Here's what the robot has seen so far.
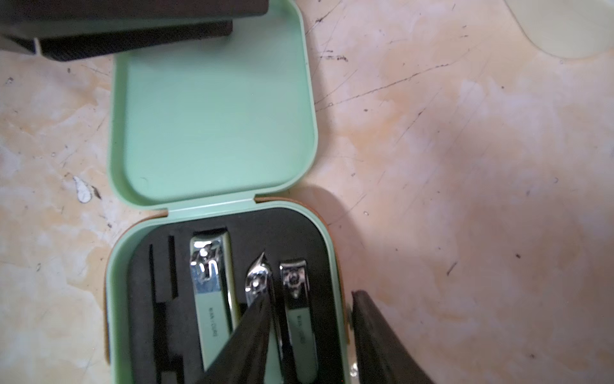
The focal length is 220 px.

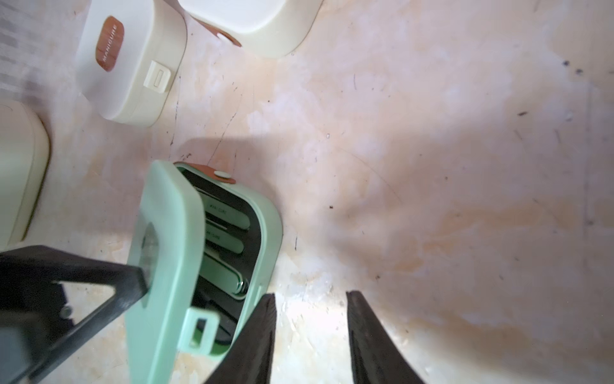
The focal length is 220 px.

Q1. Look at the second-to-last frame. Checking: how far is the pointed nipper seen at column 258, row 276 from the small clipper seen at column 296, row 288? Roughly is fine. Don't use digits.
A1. two centimetres

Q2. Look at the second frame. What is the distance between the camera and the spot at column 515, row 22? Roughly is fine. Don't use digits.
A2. ten centimetres

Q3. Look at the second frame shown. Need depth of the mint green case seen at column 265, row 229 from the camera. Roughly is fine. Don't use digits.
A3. thirteen centimetres

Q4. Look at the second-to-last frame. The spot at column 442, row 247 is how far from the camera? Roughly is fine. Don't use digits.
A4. eleven centimetres

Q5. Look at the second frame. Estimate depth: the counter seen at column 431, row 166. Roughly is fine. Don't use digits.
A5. eleven centimetres

